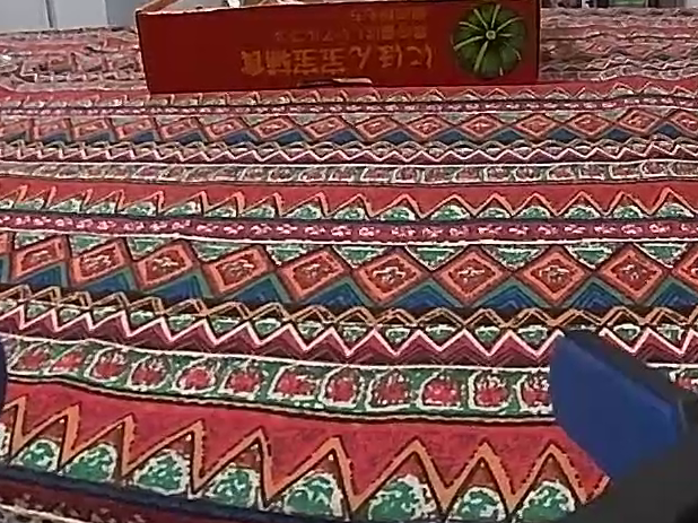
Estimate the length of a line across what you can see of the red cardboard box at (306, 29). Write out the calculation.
True size ~ 32.1 cm
Opposite edges: (139, 36), (539, 21)
Size in the image = sqrt((539 - 139)**2 + (36 - 21)**2) = 400 px
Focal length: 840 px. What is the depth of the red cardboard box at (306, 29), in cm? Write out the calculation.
Distance from the camera = focal length * true size / size in the image = 840 * 32.1 / 400 = 67.4 cm
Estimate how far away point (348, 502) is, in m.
0.232
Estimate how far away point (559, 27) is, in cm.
82.5
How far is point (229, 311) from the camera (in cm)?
34.8
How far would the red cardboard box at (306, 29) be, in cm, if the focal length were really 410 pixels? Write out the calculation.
Distance from the camera = focal length * true size / size in the image = 410 * 32.1 / 400 = 32.9 cm
